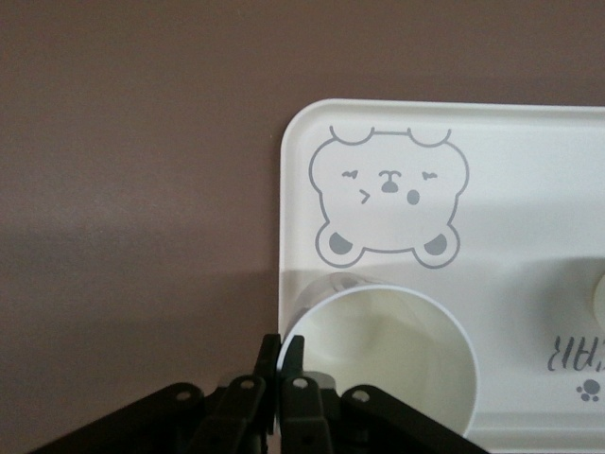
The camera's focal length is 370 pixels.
What's the z-distance of the cream bear tray seen at [529, 170] from the camera? I need it in centimetres.
=> approx. 23.9 centimeters
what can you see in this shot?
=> A white tray with a bear drawing, a white cup on it, part of a pale object at the right edge, a brown surface and the black gripper.
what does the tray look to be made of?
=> Smooth plastic, by the look of it
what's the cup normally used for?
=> Holding drinks
